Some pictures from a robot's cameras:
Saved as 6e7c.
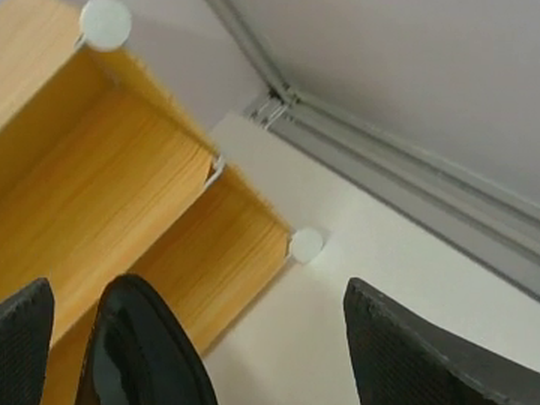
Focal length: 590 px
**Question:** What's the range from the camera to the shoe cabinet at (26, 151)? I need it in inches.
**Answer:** It's about 26.6 in away.

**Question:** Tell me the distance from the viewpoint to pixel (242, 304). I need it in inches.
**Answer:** 23.8 in, roughly.

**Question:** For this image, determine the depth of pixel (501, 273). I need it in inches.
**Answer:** I'd estimate 20.0 in.

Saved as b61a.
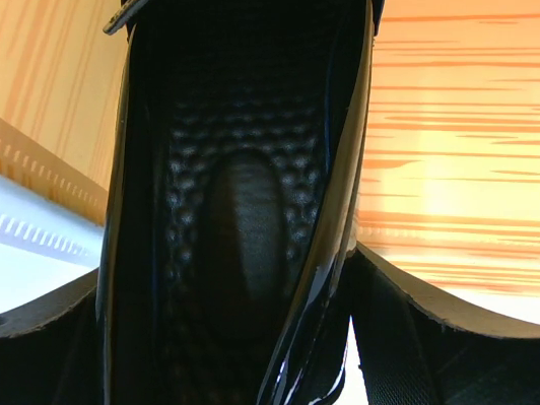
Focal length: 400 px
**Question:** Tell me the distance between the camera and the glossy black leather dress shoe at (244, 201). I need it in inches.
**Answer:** About 4.1 in.

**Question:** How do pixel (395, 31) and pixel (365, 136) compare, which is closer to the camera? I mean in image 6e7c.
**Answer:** The closer one is pixel (395, 31).

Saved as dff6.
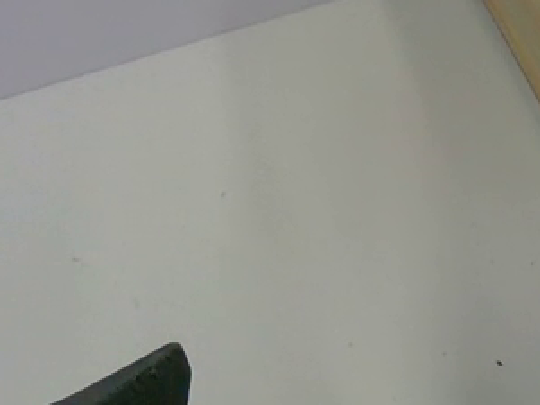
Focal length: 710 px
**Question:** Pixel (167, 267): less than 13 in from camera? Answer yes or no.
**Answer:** No.

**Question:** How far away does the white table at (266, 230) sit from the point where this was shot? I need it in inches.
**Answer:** Roughly 22.4 in from the viewpoint.

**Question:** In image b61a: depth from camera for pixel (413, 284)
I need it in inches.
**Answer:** Maybe 4.0 in.

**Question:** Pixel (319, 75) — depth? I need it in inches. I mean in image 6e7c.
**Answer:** I'd estimate 28.7 in.

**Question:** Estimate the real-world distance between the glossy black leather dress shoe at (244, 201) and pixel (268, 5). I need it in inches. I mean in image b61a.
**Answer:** About 2.2 in.

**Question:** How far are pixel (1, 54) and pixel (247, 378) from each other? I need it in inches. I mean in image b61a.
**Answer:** Roughly 4.3 in in a straight line.

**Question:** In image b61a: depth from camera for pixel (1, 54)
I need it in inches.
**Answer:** 4.1 in.

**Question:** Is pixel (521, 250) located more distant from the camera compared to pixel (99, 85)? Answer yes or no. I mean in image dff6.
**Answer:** No.

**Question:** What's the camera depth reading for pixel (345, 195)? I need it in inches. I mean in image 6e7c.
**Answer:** It's about 25.2 in away.

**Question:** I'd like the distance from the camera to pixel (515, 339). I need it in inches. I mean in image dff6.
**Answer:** The camera is 17.8 in from pixel (515, 339).

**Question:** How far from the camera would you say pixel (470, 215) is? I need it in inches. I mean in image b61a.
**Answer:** Approximately 7.4 in.

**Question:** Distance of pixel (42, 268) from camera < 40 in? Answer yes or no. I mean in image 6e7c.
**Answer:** Yes.

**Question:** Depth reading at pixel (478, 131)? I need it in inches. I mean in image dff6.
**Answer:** Estimated at 22.4 in.

